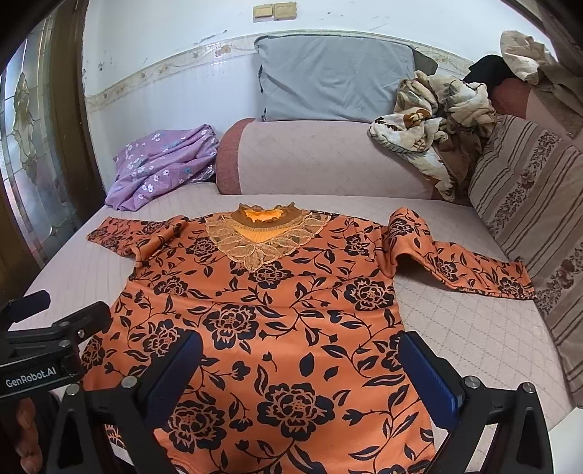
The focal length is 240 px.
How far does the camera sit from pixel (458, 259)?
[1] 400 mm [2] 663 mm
[1] 400 mm
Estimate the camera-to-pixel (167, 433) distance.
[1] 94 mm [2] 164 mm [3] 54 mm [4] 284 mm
[2] 164 mm
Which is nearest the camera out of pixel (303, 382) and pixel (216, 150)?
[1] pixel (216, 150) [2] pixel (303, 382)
[2] pixel (303, 382)
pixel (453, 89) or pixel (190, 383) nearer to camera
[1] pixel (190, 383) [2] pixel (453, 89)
[1] pixel (190, 383)
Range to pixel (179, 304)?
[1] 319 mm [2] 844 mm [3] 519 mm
[1] 319 mm
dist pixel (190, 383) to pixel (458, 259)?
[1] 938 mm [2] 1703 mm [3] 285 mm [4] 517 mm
[4] 517 mm
